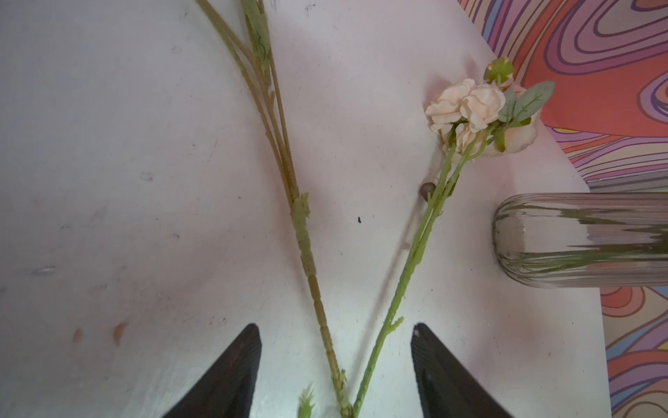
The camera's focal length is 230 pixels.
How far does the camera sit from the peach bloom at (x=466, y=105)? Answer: 0.207 m
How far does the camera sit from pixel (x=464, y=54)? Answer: 0.310 m
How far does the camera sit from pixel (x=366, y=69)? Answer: 0.201 m
